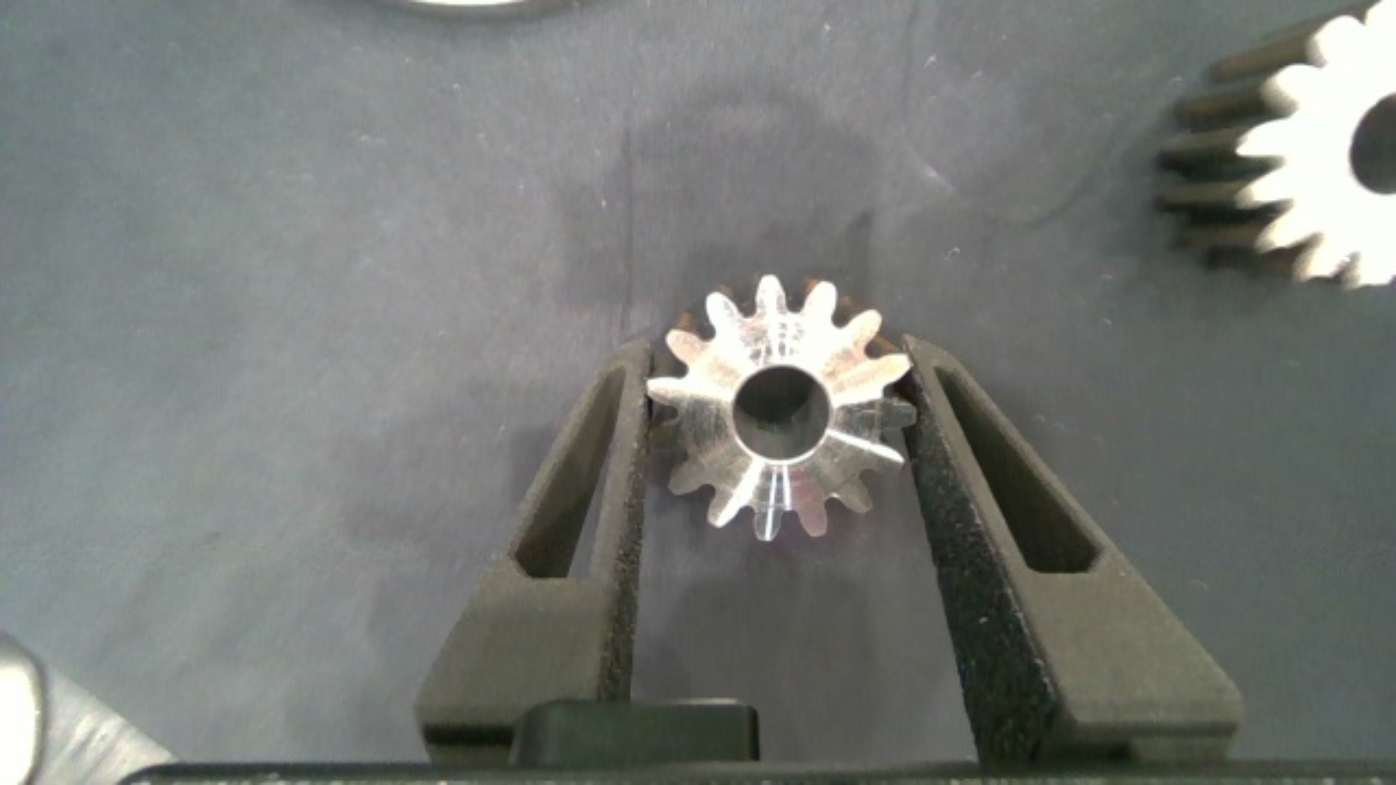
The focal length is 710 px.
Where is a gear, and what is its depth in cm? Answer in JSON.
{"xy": [768, 459], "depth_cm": 10.8}
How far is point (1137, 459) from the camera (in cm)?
14.4
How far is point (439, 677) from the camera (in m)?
0.066
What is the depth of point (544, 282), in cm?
14.2
